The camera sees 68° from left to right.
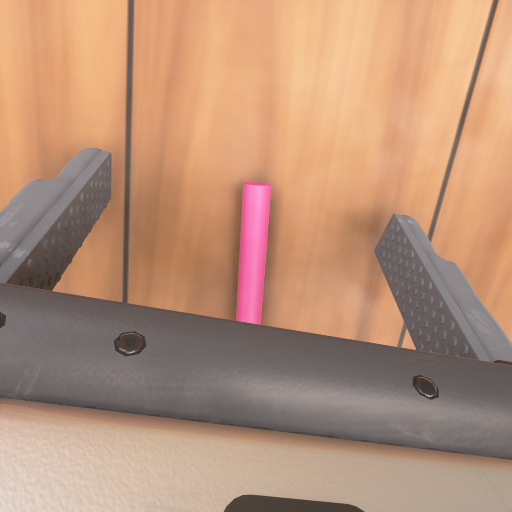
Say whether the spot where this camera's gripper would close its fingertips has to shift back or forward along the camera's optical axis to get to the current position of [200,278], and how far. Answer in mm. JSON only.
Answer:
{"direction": "forward", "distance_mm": 27}

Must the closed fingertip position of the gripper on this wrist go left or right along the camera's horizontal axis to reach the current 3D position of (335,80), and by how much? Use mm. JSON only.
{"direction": "right", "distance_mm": 33}

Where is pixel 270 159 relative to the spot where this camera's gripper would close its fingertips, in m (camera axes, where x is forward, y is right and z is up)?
(0.012, 0.007, 0.021)

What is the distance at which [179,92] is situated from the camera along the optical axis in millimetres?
153

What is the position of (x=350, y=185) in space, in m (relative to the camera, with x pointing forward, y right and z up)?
(0.168, 0.042, 0.031)

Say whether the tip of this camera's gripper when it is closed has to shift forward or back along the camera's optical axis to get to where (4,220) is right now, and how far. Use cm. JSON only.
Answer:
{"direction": "back", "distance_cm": 5.8}

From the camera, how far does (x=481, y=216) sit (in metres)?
0.18

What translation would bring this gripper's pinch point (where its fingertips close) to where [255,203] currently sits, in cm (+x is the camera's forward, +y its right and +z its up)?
(0.5, 0.0, 0.2)

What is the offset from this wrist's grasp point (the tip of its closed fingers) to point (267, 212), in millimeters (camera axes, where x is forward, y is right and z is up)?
(9, 6, -2)

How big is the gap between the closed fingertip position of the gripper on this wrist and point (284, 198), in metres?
0.02

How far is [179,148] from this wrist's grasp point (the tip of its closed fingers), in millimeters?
41

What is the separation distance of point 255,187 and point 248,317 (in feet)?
0.20

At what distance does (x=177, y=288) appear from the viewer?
0.18m

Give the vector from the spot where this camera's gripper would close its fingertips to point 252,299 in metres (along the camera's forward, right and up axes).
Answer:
(0.019, -0.001, -0.040)

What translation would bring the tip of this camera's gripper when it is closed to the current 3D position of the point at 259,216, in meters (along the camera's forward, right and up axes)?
(0.007, 0.002, -0.004)

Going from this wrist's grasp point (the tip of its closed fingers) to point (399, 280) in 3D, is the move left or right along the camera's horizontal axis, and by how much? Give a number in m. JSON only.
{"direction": "right", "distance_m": 0.054}

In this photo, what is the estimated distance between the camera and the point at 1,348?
5.3 centimetres

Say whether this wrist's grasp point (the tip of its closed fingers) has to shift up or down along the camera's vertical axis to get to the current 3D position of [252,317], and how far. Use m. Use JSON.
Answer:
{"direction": "down", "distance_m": 0.049}
